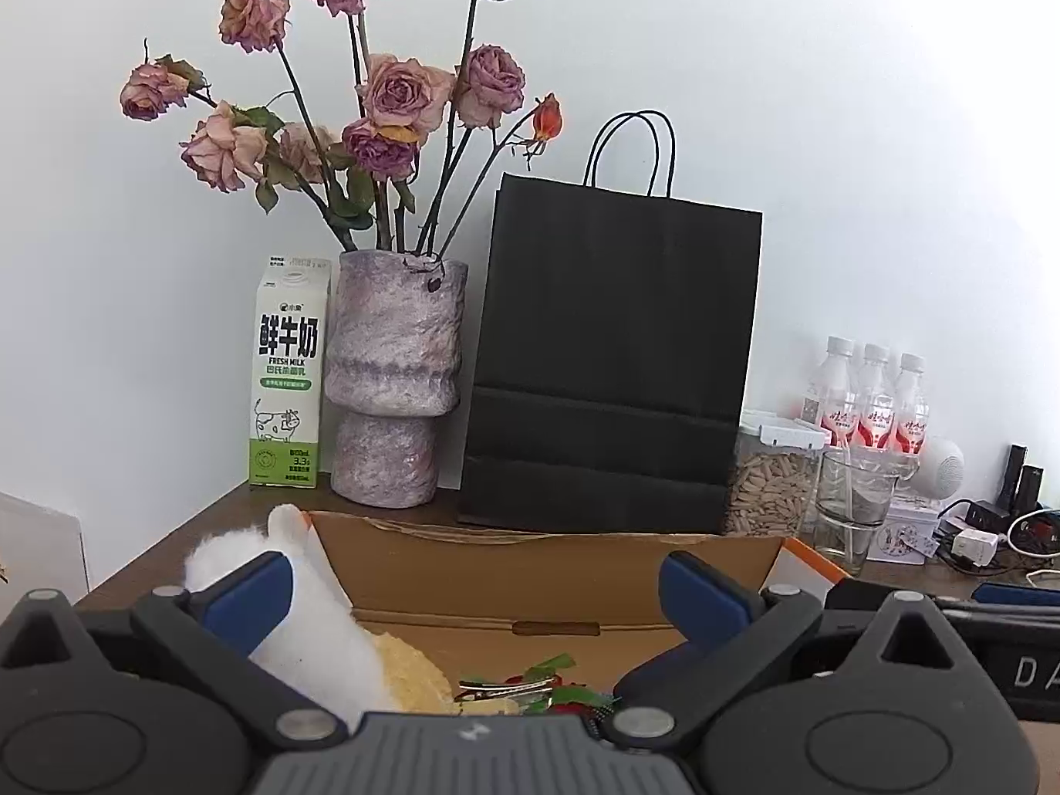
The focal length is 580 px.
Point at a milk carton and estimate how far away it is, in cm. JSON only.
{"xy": [290, 313], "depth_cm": 54.1}
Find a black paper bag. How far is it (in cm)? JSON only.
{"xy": [620, 302], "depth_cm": 50.9}
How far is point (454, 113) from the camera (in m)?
0.43
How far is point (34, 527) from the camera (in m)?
0.72
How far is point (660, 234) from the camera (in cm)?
49.8
